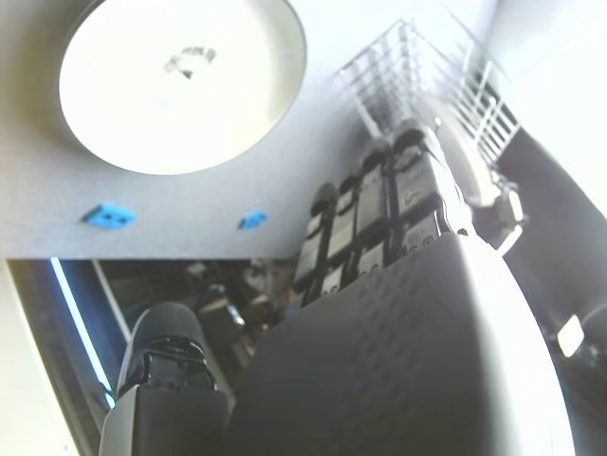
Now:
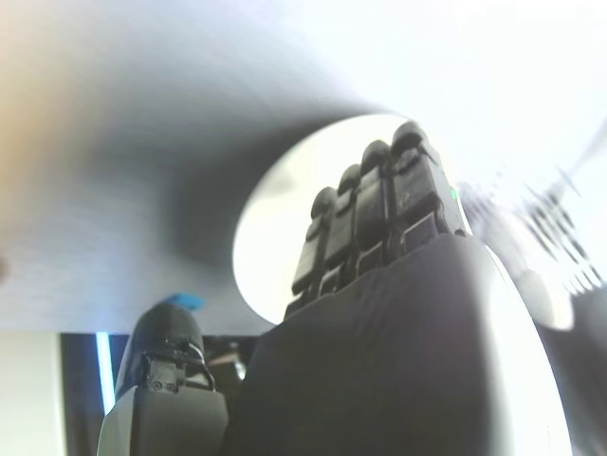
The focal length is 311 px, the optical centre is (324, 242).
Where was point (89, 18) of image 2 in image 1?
out of view
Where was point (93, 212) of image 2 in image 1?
out of view
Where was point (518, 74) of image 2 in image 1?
out of view
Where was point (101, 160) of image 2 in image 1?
out of view
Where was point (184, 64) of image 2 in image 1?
out of view
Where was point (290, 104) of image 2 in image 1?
out of view
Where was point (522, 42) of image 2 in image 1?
out of view
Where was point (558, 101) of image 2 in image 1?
out of view
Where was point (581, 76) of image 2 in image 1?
out of view
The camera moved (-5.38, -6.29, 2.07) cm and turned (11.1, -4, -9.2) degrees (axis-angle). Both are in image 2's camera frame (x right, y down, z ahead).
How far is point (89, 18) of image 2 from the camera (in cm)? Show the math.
Same point in image 1: out of view, so can't triangulate
Depth ≈ 10.7 cm
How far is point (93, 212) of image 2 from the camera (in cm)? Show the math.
Same point in image 1: out of view, so can't triangulate
Depth ≈ 18.6 cm
